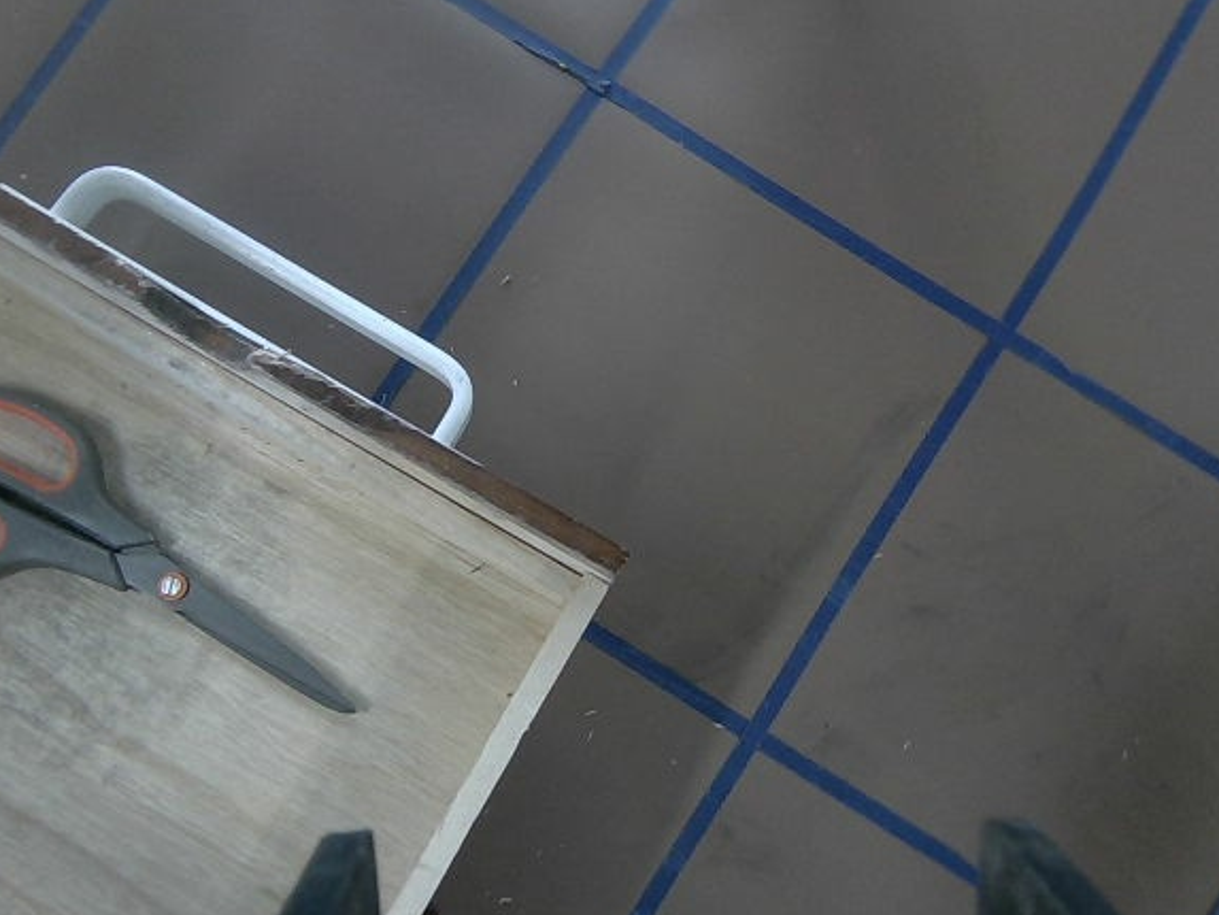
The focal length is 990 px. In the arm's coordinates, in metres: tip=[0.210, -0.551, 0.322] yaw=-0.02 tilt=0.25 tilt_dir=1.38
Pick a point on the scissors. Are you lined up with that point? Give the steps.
Scissors: pixel (43, 511)
Going straight down, the gripper lands at: (601, 708)
Gap right in the image ≈ -0.209 m
Gap up in the image ≈ 0.083 m
Image right, in the arm's axes = (cos(yaw), sin(yaw)) = (cos(-0.02), sin(-0.02)) = (1.000, -0.020)
Image up, in the arm's axes = (-sin(yaw), cos(yaw)) = (0.020, 1.000)
Move = gap right × image right + gap up × image up = -0.209 × (1.000, -0.020) + 0.083 × (0.020, 1.000) = (-0.207, 0.087) m
Target = tip + move = (0.210, -0.551) + (-0.207, 0.087) = (0.003, -0.464) m
Length of the move = √((-0.207)² + 0.087²) = 0.225 m
Lined up (within 0.02 m)? 0.225 ≥ 0.02, so no
